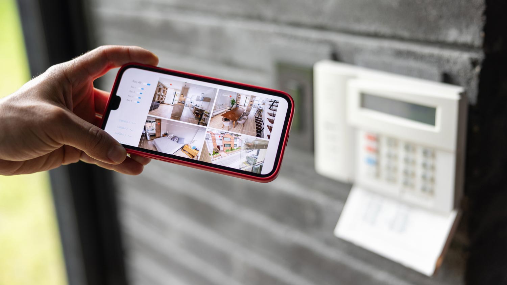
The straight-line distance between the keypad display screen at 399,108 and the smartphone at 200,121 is 7.0 inches.
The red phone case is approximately 3.0 inches in width.
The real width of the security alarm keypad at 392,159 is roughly 5.4 inches.
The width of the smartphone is 3.1 inches.
